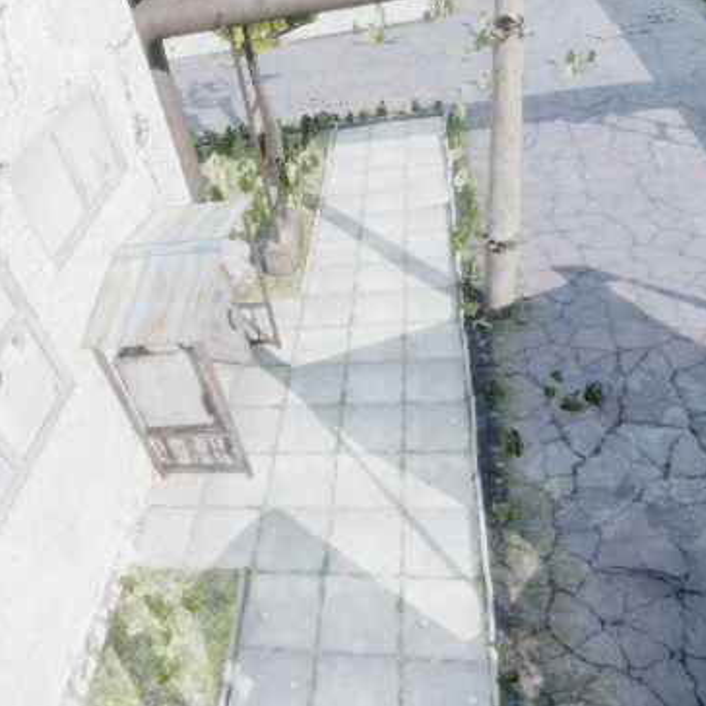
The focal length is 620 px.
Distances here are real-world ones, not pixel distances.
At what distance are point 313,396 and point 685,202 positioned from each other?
28.6ft

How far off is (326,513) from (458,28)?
2057cm

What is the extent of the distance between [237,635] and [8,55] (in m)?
7.16

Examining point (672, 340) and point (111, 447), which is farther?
point (672, 340)

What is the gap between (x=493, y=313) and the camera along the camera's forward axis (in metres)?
11.3

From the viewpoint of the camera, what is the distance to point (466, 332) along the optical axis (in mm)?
11256

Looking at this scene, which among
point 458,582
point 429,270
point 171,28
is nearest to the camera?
point 458,582

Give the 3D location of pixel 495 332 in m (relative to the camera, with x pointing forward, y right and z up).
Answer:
(11.17, 2.44, 0.34)

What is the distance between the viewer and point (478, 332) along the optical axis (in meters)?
11.2

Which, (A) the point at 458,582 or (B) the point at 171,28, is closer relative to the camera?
(A) the point at 458,582

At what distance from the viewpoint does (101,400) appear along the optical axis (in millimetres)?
7919

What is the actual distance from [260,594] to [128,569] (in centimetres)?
201

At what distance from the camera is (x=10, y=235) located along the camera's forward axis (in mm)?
6250

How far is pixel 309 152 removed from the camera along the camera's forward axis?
17387 mm

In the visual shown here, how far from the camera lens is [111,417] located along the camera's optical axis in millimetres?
8154

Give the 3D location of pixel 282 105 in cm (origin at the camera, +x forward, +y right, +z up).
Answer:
(2028, -239, 804)

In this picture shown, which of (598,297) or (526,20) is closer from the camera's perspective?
(598,297)

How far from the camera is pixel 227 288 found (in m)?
9.96

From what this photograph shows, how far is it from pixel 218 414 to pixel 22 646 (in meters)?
3.99

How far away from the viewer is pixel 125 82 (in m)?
9.00

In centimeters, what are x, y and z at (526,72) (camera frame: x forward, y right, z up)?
(1938, 508, 836)

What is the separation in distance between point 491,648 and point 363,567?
1823 mm

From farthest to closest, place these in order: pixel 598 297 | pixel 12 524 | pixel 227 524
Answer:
pixel 598 297
pixel 227 524
pixel 12 524
